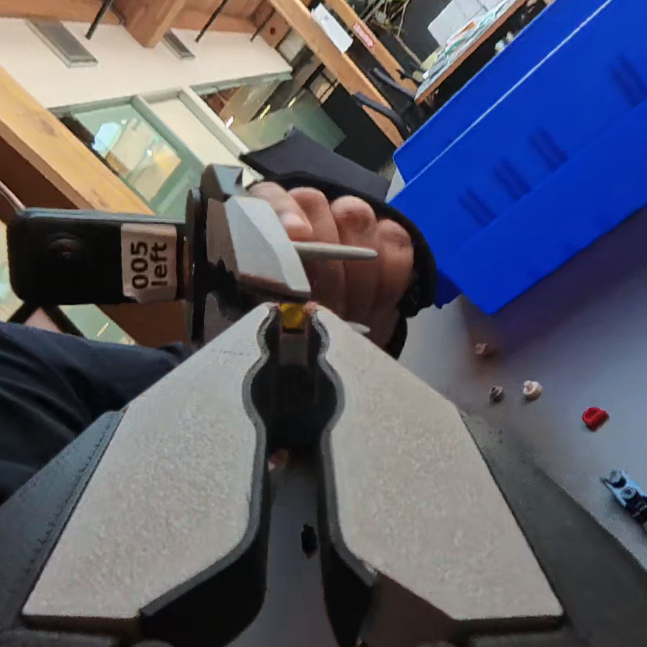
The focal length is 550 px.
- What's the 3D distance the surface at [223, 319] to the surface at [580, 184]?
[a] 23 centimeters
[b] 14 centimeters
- [a]
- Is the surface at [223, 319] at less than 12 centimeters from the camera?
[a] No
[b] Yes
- [a]
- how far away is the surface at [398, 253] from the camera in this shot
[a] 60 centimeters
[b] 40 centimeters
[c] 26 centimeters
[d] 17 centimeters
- [c]
